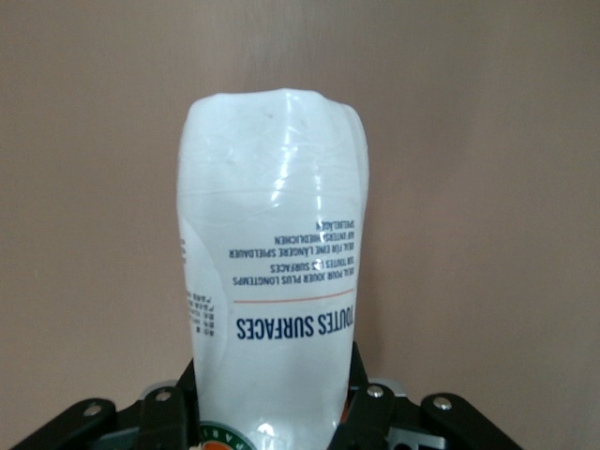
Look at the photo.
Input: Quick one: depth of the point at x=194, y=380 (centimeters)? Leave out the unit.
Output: 12.6
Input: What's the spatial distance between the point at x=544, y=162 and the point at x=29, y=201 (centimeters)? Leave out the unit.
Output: 32.2
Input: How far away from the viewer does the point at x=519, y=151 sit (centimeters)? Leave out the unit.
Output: 22.1
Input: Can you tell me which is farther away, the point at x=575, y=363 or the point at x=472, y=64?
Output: point at x=575, y=363
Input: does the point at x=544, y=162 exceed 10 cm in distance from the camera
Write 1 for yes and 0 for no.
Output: 1
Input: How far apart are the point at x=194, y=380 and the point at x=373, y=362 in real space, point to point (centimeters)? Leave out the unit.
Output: 15.3
